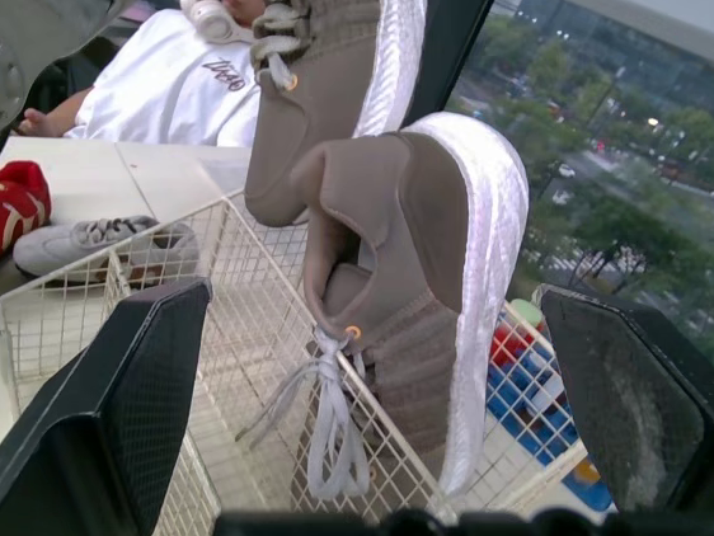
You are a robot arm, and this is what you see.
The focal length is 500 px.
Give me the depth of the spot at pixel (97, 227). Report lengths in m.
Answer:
approximately 0.452 m
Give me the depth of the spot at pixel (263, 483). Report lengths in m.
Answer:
approximately 0.363 m
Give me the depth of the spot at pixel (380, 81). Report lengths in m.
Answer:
approximately 0.243 m
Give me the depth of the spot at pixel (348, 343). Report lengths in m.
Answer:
approximately 0.212 m
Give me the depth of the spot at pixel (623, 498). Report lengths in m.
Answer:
approximately 0.074 m
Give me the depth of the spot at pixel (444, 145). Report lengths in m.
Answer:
approximately 0.225 m
